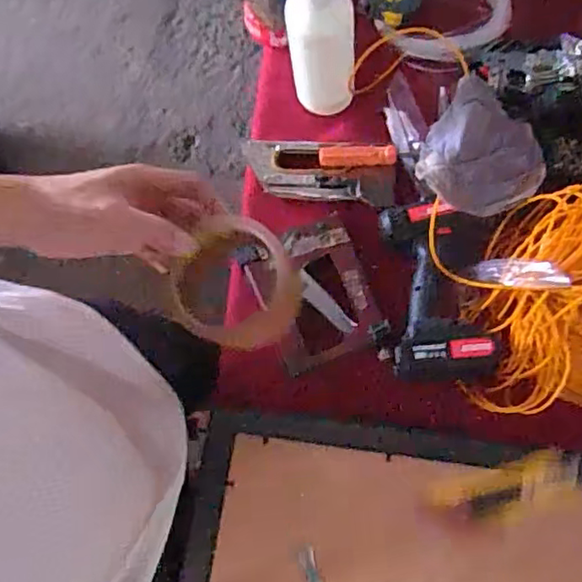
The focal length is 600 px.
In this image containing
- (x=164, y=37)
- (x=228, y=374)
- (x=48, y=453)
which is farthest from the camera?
(x=164, y=37)

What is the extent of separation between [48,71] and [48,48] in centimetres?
6.0

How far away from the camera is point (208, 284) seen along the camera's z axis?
66.5 centimetres

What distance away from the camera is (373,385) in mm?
639

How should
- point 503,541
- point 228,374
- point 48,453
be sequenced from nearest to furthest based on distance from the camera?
point 48,453
point 503,541
point 228,374

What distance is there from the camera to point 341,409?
25.18 inches

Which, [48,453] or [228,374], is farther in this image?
[228,374]

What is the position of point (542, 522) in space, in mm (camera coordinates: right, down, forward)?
(258, 238, 577)

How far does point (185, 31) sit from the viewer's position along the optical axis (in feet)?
5.623

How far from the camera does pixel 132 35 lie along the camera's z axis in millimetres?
1753

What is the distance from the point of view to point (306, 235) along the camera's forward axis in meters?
0.693

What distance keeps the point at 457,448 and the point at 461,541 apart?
9.5 cm

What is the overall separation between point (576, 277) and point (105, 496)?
47.0 centimetres

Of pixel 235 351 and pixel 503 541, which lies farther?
pixel 235 351

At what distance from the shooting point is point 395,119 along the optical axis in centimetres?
71.2

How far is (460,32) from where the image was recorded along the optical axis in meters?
0.715

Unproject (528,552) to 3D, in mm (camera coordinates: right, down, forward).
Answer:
(242, 267, 573)

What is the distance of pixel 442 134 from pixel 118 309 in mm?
396

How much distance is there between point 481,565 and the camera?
57.9 cm

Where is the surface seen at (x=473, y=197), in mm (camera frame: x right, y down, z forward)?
(194, -98, 628)

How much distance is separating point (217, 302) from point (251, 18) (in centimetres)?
34.7

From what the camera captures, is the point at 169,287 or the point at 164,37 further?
the point at 164,37

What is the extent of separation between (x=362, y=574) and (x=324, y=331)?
25.9cm
